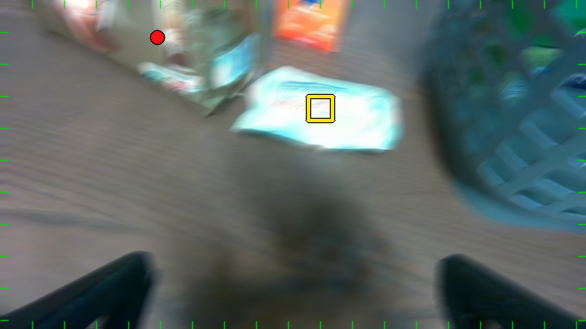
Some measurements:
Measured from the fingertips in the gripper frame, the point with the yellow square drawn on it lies 2.0 cm right, 0.9 cm up and 15.9 cm forward.
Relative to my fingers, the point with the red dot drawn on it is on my left.
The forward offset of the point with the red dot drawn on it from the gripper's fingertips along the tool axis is 15.1 cm.
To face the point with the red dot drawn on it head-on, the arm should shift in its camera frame up.
